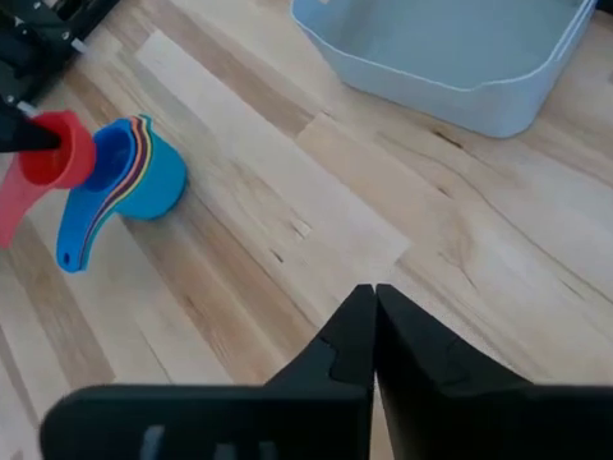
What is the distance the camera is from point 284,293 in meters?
0.338

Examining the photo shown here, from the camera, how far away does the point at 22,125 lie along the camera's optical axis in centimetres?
33.2

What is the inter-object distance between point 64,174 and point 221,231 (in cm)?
13.2

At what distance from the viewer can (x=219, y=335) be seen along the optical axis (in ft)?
1.149

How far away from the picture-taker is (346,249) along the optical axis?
0.327 m

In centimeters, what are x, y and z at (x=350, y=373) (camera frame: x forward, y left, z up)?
(6.1, -0.7, -2.1)

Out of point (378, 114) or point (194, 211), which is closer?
point (378, 114)

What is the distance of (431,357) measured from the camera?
2.58 inches

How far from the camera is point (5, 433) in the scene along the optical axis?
0.412m

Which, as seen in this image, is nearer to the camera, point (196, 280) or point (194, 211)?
point (196, 280)

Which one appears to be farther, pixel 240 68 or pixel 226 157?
pixel 240 68

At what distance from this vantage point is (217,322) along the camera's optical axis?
355mm

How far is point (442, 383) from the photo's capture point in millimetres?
58

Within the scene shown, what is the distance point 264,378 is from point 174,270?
138 millimetres

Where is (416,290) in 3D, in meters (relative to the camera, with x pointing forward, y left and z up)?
(0.296, -0.081, -0.044)

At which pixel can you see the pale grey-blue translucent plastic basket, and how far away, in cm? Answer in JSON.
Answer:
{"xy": [457, 58], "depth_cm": 33.7}

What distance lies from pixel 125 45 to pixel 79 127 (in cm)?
24.2

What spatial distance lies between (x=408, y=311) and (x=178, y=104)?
1.430ft
